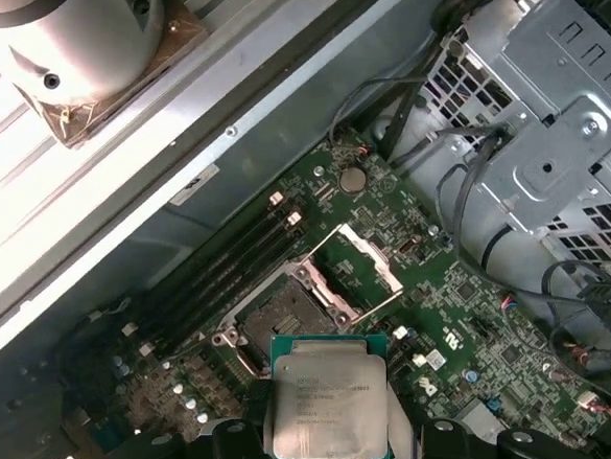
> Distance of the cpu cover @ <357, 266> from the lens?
12.7 inches
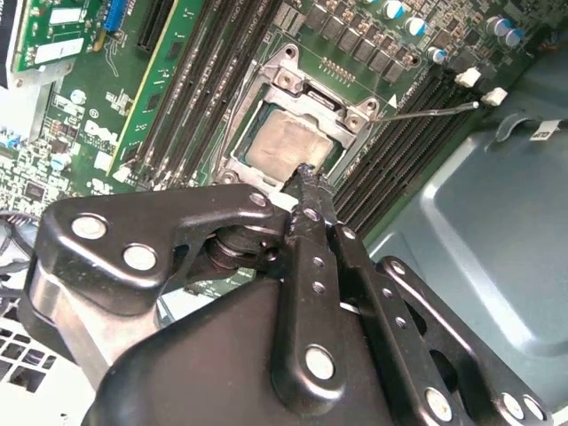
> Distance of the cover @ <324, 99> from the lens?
7.9 inches
